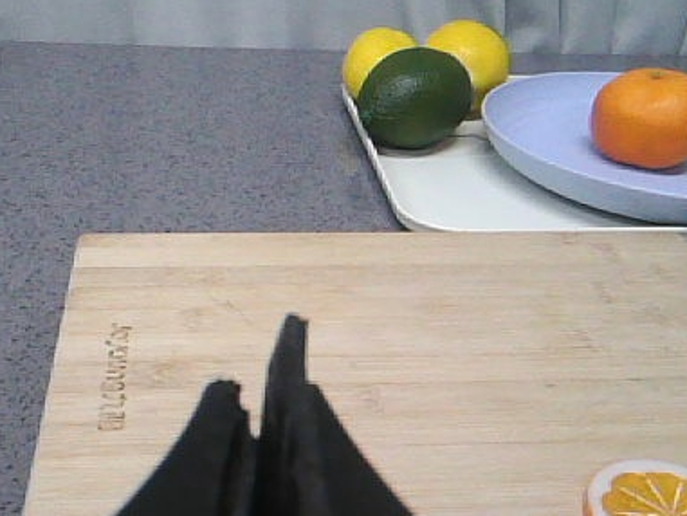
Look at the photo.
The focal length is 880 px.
**Estimate the extra distance from the camera to point x=451, y=35 compared with point x=664, y=103.**
Roughly 0.096 m.

**If I'm looking through this camera, how far away is point x=622, y=112?**
The depth is 0.579 m.

**how far is it point x=583, y=257 to point x=619, y=82**
The distance is about 0.173 m.

**Need to know how much deeper point x=619, y=82 is than point x=498, y=318.**
0.178 m more distance.

